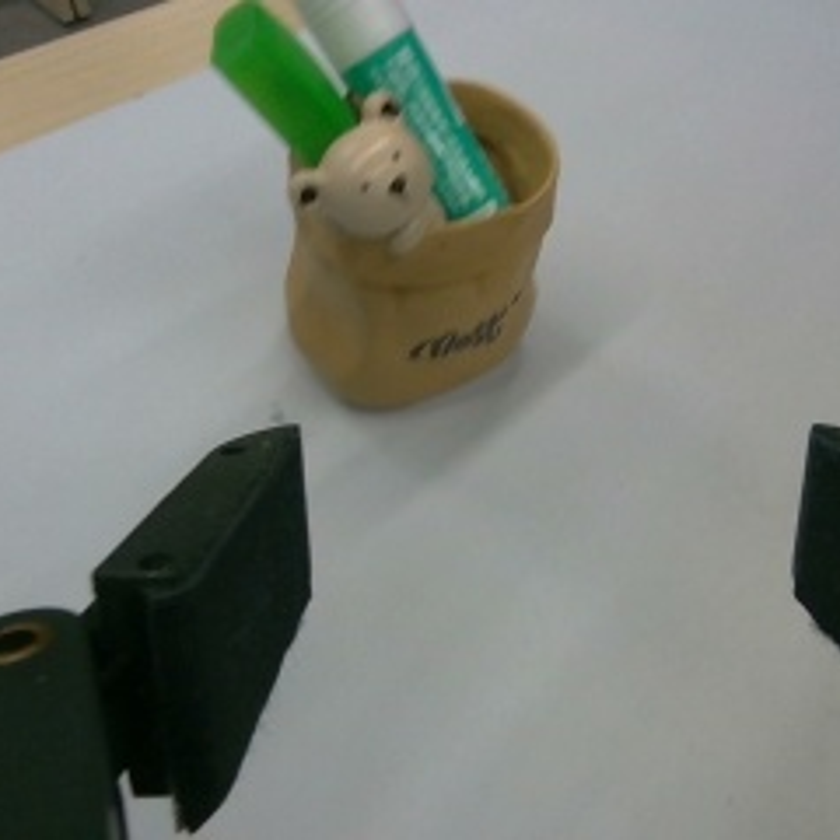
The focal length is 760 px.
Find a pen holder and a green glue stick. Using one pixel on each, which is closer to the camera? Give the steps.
Pen holder: at (407, 316), depth: about 21.9 cm
Green glue stick: at (264, 61), depth: about 17.8 cm
Depths: 17.8 < 21.9
Answer: green glue stick
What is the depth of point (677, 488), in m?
0.25
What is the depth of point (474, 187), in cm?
22.0
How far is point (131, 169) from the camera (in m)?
0.31
